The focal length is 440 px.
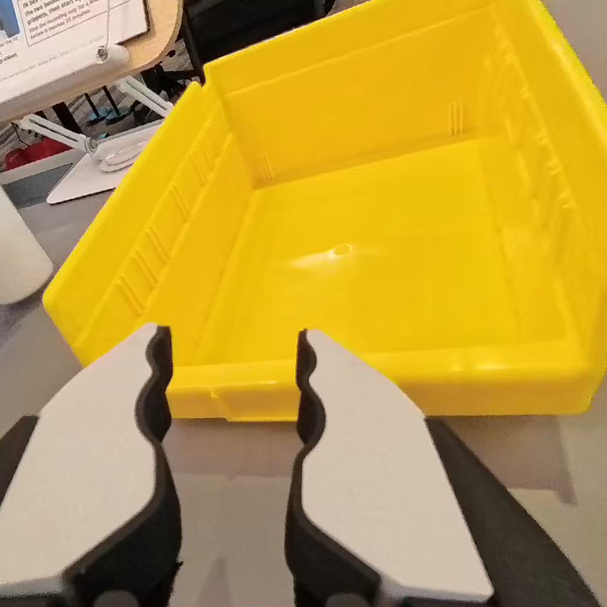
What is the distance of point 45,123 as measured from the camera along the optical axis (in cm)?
55.0

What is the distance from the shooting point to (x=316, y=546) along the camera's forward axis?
6.5 cm

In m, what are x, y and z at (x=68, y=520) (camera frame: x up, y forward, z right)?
(-0.035, 0.060, -0.037)

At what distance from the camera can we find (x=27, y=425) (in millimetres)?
79

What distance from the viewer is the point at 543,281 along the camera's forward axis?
0.20m

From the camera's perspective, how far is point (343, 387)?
0.331ft

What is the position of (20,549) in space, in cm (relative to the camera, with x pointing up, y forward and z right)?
(-3.7, 5.5, -4.2)

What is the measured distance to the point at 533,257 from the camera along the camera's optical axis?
0.22 m

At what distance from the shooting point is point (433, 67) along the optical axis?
0.37m

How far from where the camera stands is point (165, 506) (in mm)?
67

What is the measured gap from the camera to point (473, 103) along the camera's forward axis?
376mm

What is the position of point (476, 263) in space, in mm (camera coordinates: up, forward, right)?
(18, 281, 95)
